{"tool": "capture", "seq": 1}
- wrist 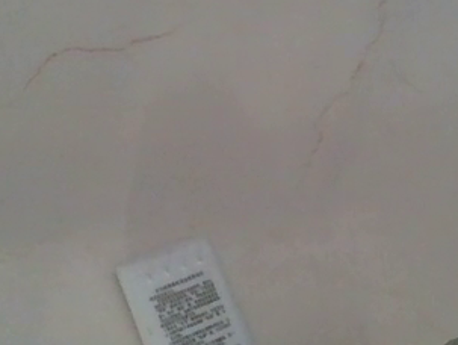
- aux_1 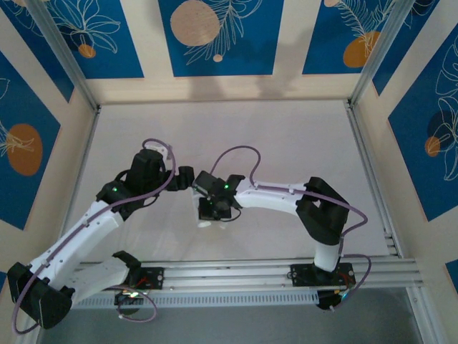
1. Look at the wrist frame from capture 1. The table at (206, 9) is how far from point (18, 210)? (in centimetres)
16.4 cm
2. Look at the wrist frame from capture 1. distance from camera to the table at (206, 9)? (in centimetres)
36.4 cm
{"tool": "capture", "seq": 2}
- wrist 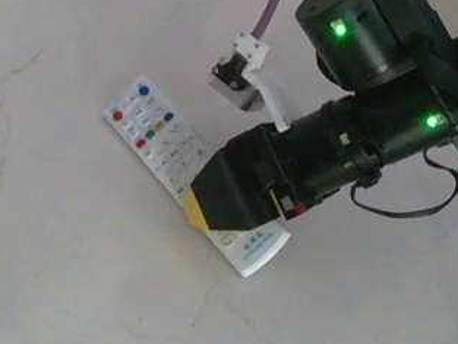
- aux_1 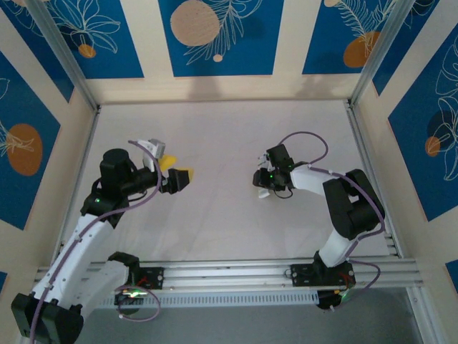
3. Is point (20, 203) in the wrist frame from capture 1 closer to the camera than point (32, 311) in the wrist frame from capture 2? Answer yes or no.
Yes
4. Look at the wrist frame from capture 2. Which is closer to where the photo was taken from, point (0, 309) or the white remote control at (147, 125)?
Point (0, 309)
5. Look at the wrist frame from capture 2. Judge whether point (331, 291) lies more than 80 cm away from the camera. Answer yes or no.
No
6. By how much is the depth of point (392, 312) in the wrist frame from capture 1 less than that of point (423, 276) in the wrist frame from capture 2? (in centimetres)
22.4 cm
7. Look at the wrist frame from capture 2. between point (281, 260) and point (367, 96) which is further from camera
Point (281, 260)
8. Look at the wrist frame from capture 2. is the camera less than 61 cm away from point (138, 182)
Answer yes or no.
Yes
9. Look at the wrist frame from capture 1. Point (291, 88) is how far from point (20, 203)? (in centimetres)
16.8 cm
